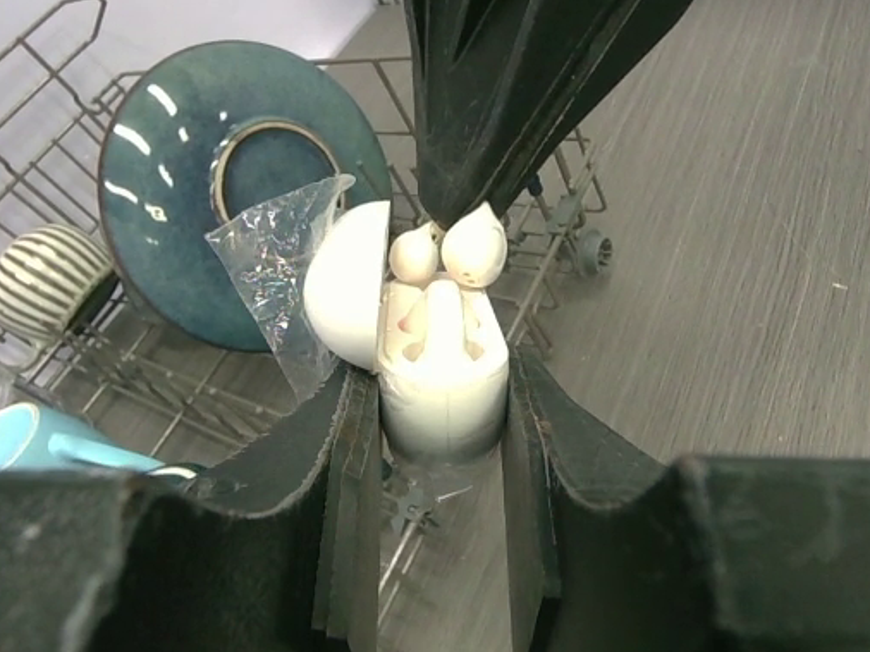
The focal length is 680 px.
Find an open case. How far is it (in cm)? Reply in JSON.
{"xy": [442, 408], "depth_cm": 11.2}
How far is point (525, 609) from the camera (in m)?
0.088
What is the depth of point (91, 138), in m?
0.644
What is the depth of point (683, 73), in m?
0.594
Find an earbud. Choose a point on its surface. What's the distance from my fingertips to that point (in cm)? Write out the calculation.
Where the fingertips would meet: at (445, 358), depth ≈ 14.9 cm
Earbud: at (475, 248), depth ≈ 14.9 cm
Ahead = object depth - fingertip depth = 14.9 - 14.9 = 0.0 cm
Right of the fingertips ≈ 0.7 cm
Down from the fingertips ≈ -2.4 cm
Distance = sqrt(ahead^2 + right^2 + down^2) = sqrt(0.0^2 + 0.7^2 + (-2.4)^2) = 2.5 cm
